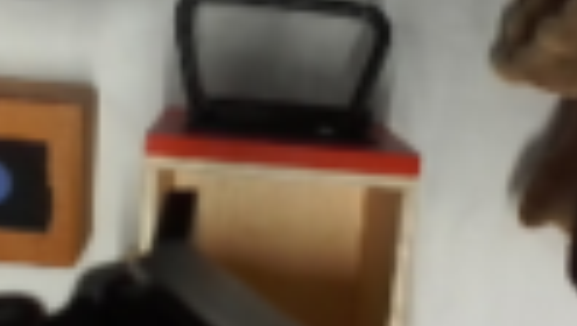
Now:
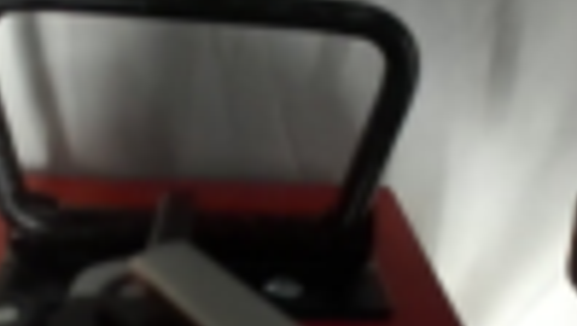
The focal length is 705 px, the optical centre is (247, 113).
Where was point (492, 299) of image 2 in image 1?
[427, 306]
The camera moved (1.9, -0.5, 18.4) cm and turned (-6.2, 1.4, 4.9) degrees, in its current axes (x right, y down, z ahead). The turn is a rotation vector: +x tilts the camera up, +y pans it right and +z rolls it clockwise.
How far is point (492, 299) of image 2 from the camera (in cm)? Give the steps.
Match in image 1: (427, 306)
Lens distortion: small
Corrected for the turn = (427, 306) rotated by (6.2, -1.4, -4.9) degrees = (417, 210)
Shift in y = 210 - 299 = -89 px
Pixels from centre = 210 - 113 = 97 px
Depth = (focal length × move down - pixels from centre × move ahead) / shift = (705 × (-0.5) - 97 × 18.4) / (-89) = (-352.5 - 1784.8) / (-89) = -2137.3 / (-89) = 24.0 cm
